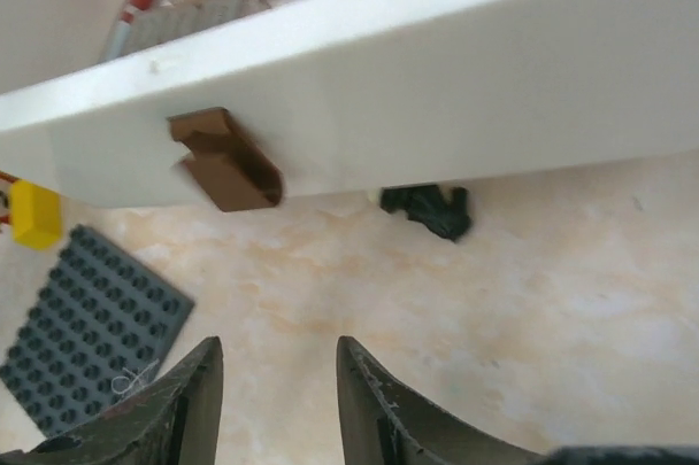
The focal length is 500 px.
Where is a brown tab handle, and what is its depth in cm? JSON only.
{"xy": [225, 161], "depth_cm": 14.0}
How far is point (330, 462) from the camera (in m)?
0.234
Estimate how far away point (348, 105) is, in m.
0.123
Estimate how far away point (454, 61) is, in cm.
10.4
